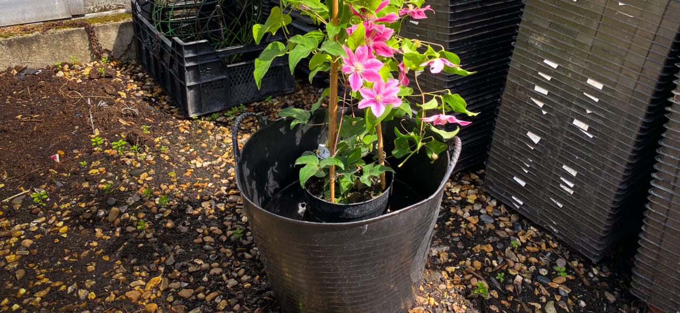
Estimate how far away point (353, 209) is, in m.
1.835
